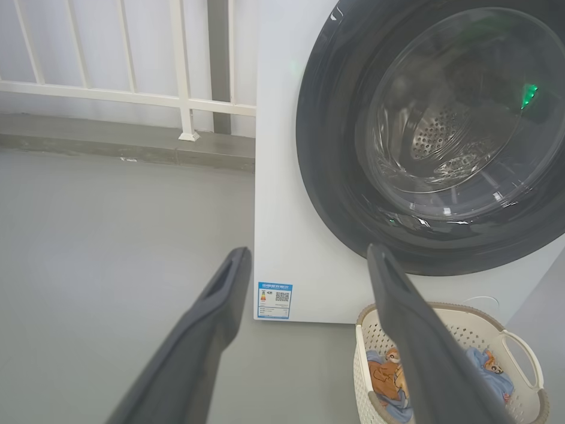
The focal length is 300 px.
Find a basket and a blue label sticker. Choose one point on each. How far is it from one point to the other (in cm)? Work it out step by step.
Basket: at (476, 330), depth ≈ 57.1 cm
Blue label sticker: at (274, 292), depth ≈ 57.3 cm
Difference in the image plane ≈ 39.9 cm
Depth difference = 57.3 - 57.1 = 0.2 cm
Straight-line distance = sqrt(difference in the image plane^2 + depth difference^2) = sqrt(39.9^2 + 0.2^2) = 39.9 cm
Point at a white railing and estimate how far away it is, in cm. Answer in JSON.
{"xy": [183, 102], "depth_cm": 113.9}
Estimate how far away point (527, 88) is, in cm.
41.6
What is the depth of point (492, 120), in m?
0.46
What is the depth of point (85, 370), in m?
0.51
